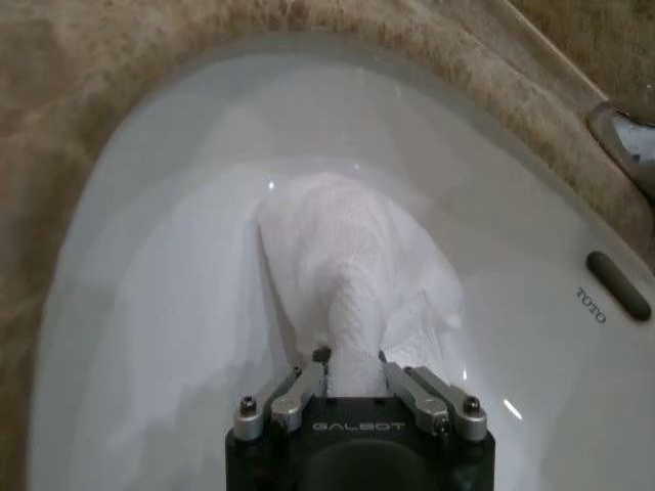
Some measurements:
Tell me the distance from the camera to point (57, 215).
[a] 0.108 meters
[b] 0.216 meters
[a]
What's the range from the camera to point (16, 313)?
[a] 0.092 meters
[b] 0.130 meters
[c] 0.185 meters
[a]
what's the real distance point (57, 215) to point (16, 313)
[a] 0.027 meters
[b] 0.285 meters
[c] 0.130 meters
[d] 0.059 meters
[a]
does the camera sit more than 0.059 meters from point (26, 304)
[a] Yes
[b] No
[a]
